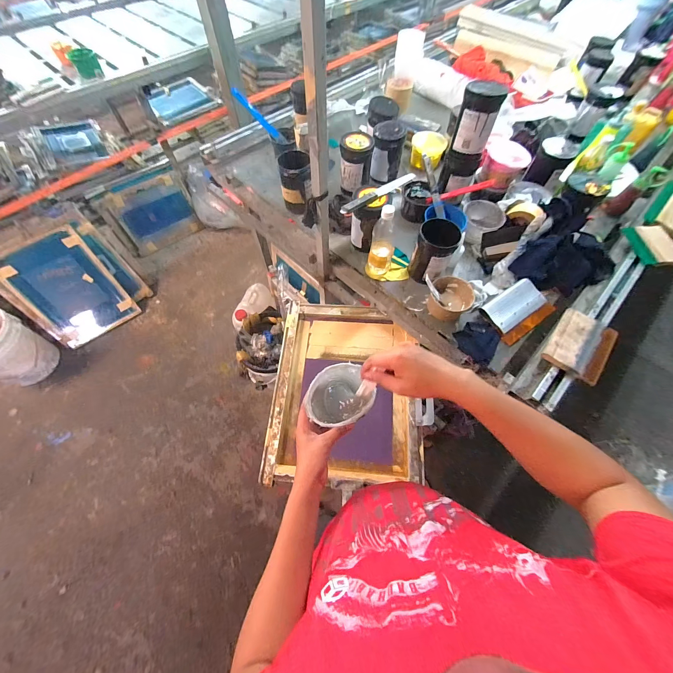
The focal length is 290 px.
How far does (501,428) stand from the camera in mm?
401

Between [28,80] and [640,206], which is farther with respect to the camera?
[28,80]

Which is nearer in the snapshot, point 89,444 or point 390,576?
point 390,576

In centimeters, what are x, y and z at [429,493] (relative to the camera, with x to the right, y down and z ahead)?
(14.3, 24.3, 44.4)

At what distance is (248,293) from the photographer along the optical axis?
1.46m

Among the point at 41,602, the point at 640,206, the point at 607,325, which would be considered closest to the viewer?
the point at 607,325

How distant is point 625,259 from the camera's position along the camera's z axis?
85.5cm

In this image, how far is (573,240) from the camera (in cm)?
79.7

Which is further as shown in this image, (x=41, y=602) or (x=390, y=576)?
(x=41, y=602)

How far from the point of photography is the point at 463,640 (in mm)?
210

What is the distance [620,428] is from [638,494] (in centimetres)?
146.6

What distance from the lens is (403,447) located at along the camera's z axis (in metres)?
0.77

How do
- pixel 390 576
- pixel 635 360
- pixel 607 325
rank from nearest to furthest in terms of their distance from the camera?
pixel 390 576 < pixel 607 325 < pixel 635 360

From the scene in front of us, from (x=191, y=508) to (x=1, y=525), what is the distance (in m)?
0.77

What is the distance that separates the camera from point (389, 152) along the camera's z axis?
0.95m

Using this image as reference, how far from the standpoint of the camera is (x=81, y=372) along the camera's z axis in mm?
1582

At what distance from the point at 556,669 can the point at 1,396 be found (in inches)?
87.24

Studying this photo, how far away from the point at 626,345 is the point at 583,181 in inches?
52.60

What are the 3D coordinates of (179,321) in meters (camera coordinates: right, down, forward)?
(-0.916, -0.085, 1.678)

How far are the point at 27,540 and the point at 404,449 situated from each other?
1599 millimetres

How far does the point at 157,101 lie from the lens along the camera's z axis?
1.91m

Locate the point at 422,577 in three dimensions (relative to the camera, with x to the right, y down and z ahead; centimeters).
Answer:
(8.1, 22.6, 27.0)

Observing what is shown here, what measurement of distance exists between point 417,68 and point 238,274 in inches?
54.61
